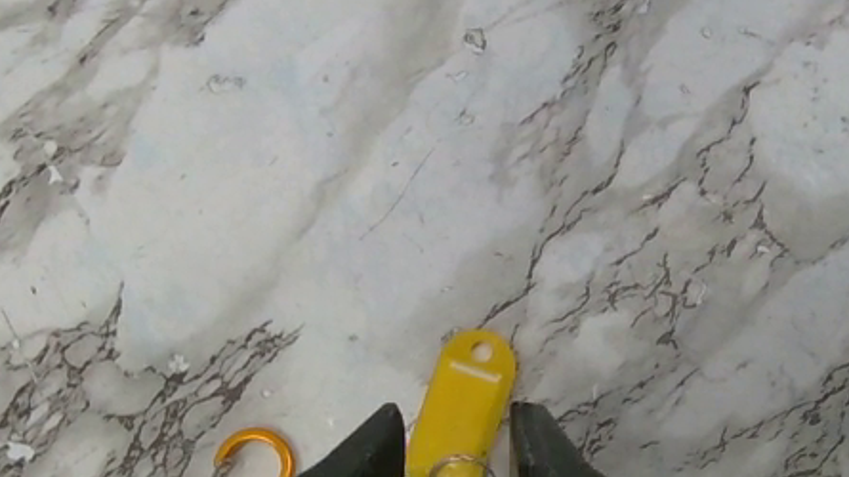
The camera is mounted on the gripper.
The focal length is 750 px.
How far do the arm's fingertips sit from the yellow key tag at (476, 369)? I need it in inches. 2.2 inches
